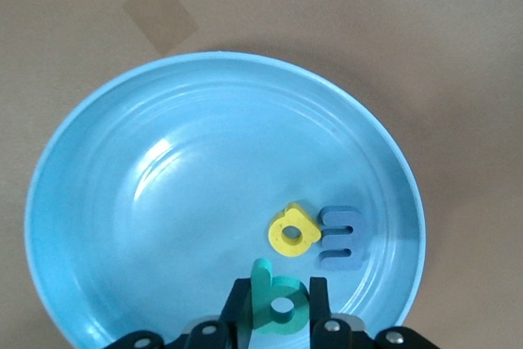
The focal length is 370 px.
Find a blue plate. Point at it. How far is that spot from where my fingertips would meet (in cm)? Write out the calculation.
Where the fingertips would meet: at (280, 298), depth ≈ 16.4 cm
Blue plate: at (170, 213), depth ≈ 19.8 cm
Ahead = object depth − fingertip depth = 19.8 − 16.4 = 3.4 cm
Right of the fingertips ≈ -6.2 cm
Down from the fingertips ≈ -3.3 cm
Total distance = √(ahead² + right² + down²) = √(3.4² + (-6.2)² + (-3.3)²) = 7.8 cm
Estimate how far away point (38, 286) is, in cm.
18.1
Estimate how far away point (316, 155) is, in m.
0.189
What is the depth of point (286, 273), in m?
0.209
